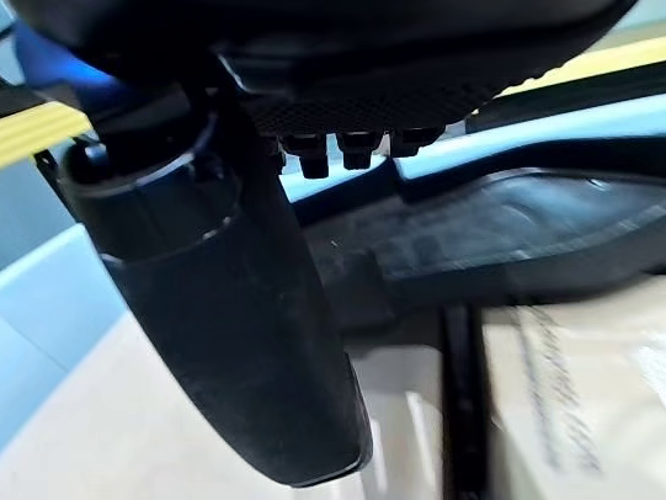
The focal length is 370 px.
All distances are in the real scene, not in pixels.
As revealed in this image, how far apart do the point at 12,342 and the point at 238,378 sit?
314mm

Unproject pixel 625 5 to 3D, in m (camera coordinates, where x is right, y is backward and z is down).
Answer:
(0.038, -0.050, -0.032)

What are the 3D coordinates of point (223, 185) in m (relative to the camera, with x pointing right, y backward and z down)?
(-0.016, -0.054, -0.009)

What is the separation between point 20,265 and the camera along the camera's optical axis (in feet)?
1.01

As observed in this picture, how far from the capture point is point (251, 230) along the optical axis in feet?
0.19

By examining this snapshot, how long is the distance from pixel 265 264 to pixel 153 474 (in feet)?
0.54

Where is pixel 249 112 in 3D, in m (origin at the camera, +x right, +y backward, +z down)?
(-0.014, -0.062, -0.023)

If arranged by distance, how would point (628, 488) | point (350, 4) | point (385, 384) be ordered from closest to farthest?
point (350, 4) → point (628, 488) → point (385, 384)

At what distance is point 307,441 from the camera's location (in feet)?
0.24

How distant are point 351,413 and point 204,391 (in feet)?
0.10

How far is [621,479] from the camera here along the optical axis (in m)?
0.10

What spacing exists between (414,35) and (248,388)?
0.06 metres

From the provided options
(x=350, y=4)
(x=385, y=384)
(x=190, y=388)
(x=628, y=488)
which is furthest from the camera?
(x=385, y=384)

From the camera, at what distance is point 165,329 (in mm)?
61

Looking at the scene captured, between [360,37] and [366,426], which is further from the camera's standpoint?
[366,426]

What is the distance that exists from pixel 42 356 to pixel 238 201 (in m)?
0.33

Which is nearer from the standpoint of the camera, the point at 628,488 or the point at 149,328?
the point at 149,328

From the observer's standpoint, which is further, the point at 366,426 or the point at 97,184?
the point at 366,426

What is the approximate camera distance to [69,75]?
48 millimetres

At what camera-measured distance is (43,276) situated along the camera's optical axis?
313mm

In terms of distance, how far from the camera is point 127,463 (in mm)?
178

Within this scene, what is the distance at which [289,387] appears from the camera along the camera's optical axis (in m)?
0.07

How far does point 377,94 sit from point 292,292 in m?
0.04
